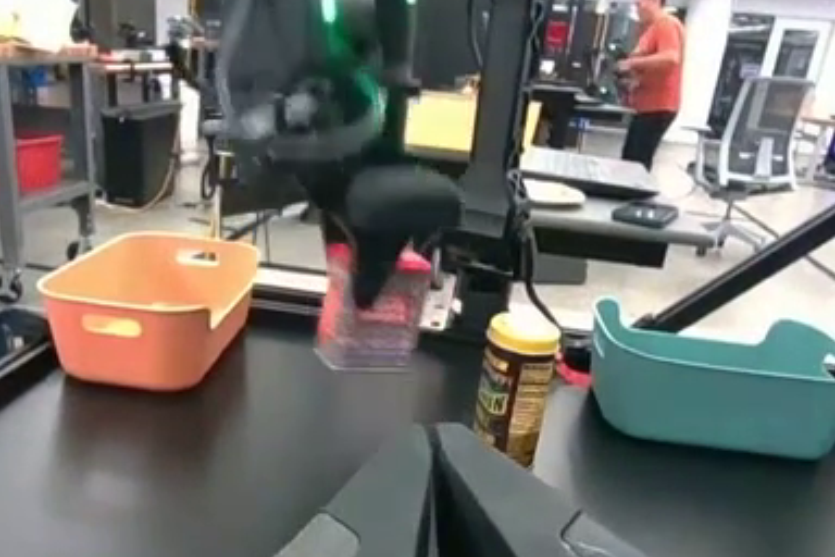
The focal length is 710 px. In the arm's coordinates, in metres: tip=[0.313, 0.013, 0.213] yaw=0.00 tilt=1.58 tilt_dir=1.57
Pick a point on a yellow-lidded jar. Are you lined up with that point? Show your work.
Yellow-lidded jar: pixel (522, 336)
Spot straight below the gripper: below the image
Gap right in the image ~ 0.106 m
Gap up in the image ~ 0.351 m
Image right, in the arm's axes = (cos(yaw), sin(yaw)) = (cos(0.00), sin(0.00)) = (1.000, 0.000)
Image up, in the arm's axes = (-sin(yaw), cos(yaw)) = (0.000, 1.000)
Move = gap right * image right + gap up * image up = 0.106 * (1.000, 0.000) + 0.351 * (0.000, 1.000) = (0.106, 0.351) m
New position = tip + move = (0.313, 0.013) + (0.106, 0.351) = (0.419, 0.364) m
Distance to move = sqrt(0.106**2 + 0.351**2) = 0.367 m
Lined up (within 0.02 m)? 0.367 >= 0.02, so no
